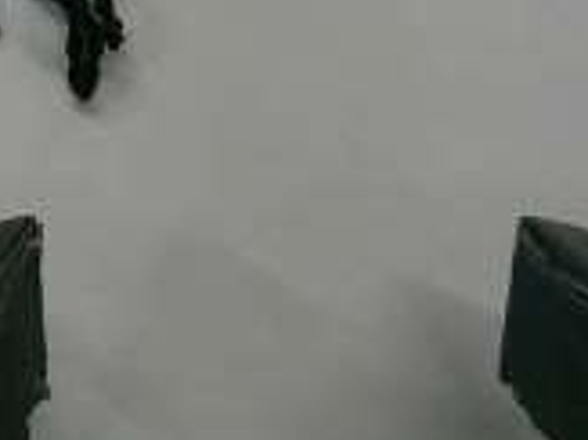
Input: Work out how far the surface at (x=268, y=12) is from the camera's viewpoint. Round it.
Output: Approximately 5 inches.
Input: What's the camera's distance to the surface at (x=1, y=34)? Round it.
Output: Its depth is about 5 inches.
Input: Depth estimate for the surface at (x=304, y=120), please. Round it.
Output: The depth is 5 inches.
